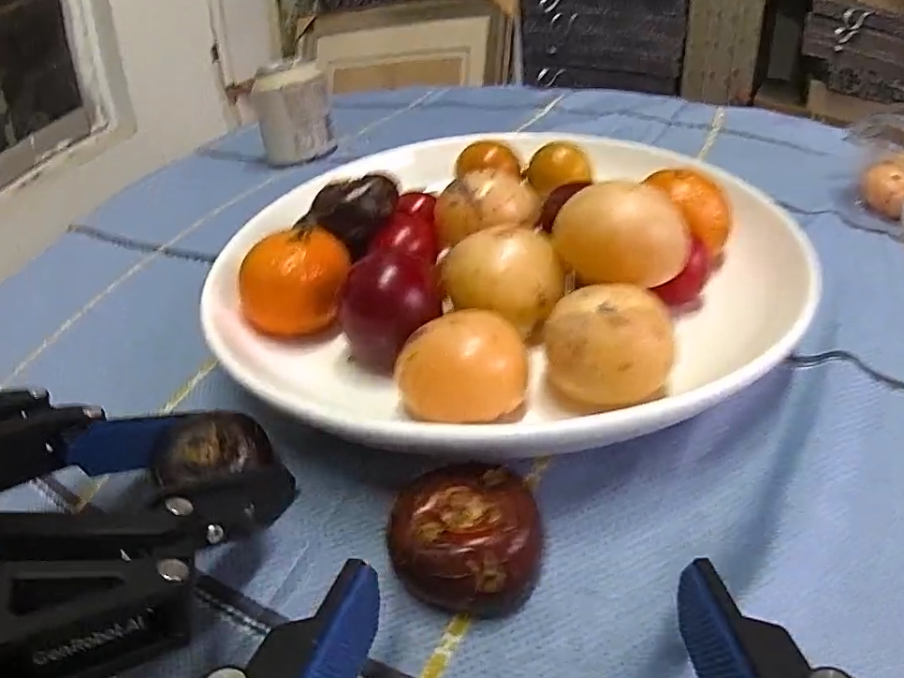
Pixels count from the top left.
Teleop here, how wide is the chestnut near (x=465, y=538) so I can set the jaws?
40 mm
The chestnut near (x=465, y=538) — depth?
141 mm
the depth at the round white plate?
218 mm
